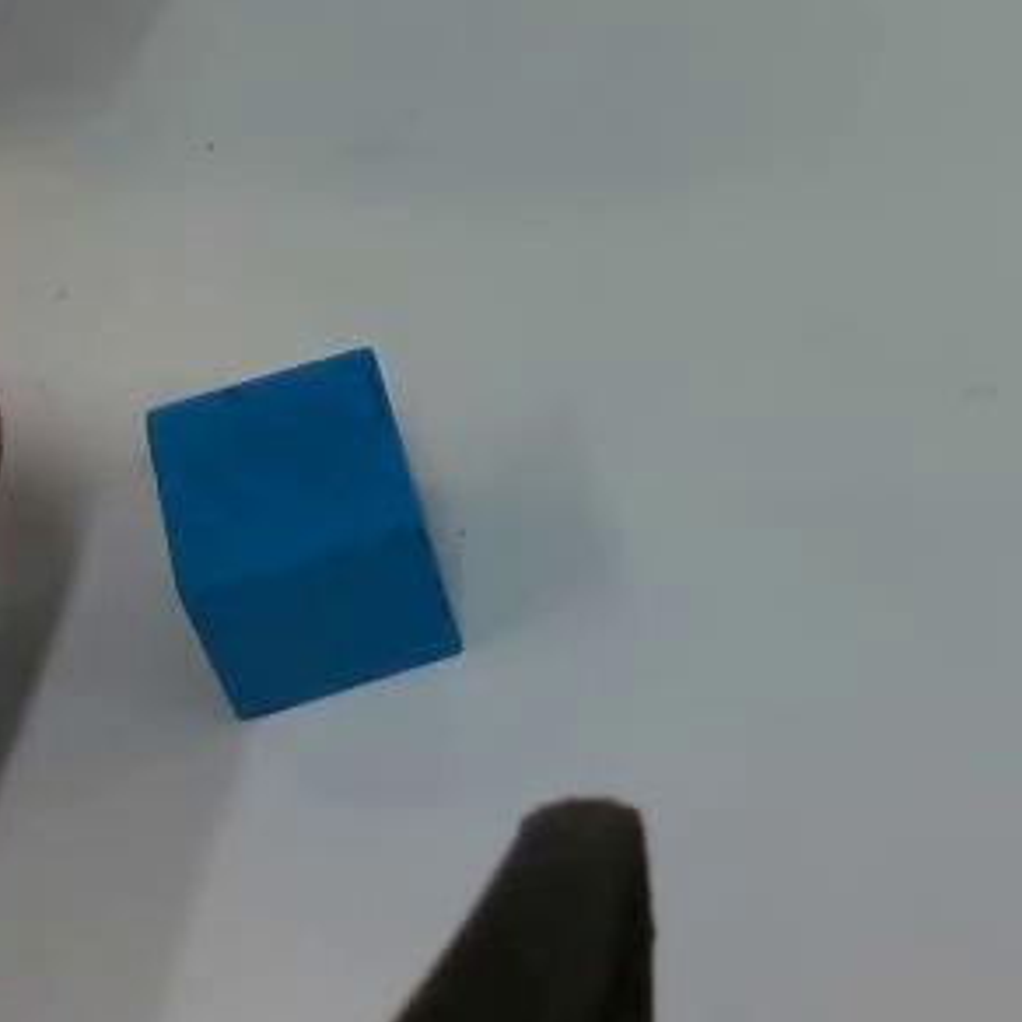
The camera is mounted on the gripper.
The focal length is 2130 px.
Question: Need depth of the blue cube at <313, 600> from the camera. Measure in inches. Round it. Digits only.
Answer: 17

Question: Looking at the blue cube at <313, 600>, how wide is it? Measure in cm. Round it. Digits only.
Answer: 5

